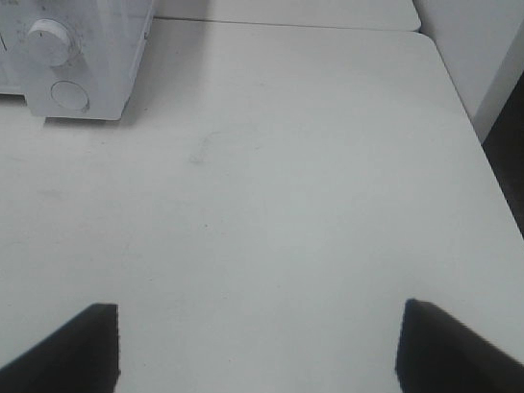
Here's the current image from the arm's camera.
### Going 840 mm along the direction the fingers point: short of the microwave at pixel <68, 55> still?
No.

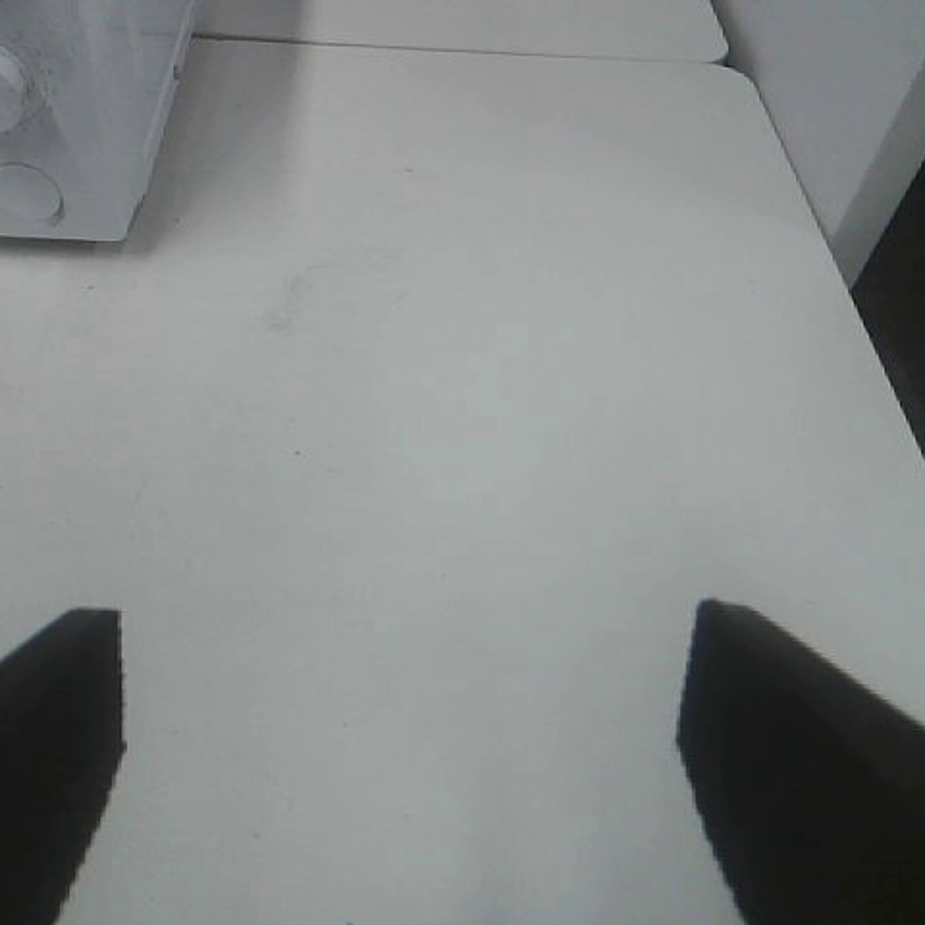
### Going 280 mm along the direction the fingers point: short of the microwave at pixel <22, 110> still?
Yes.

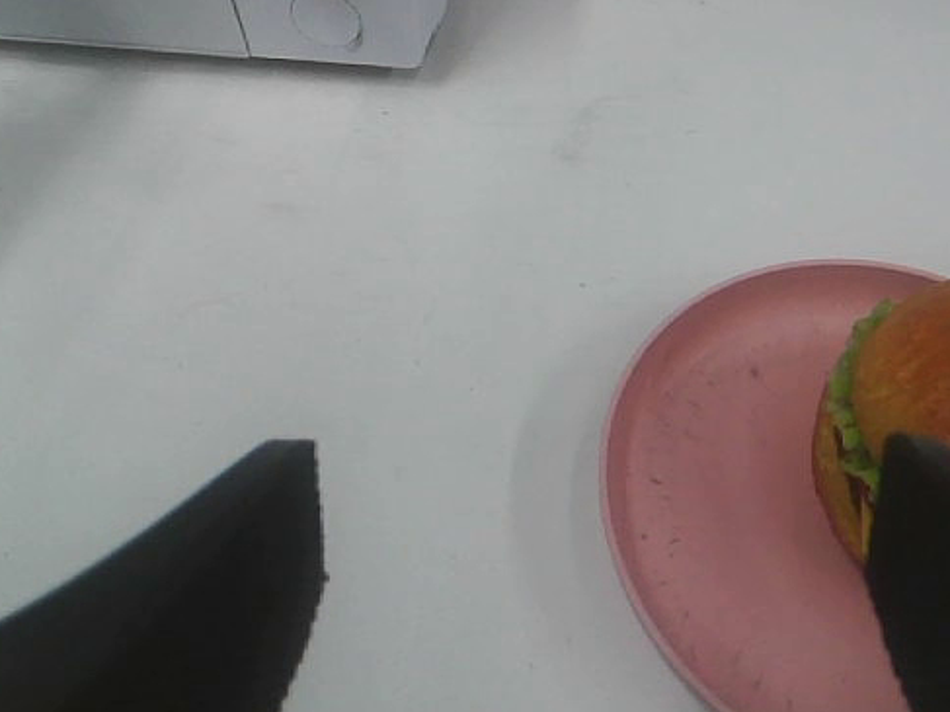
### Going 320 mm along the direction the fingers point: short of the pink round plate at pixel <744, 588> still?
No.

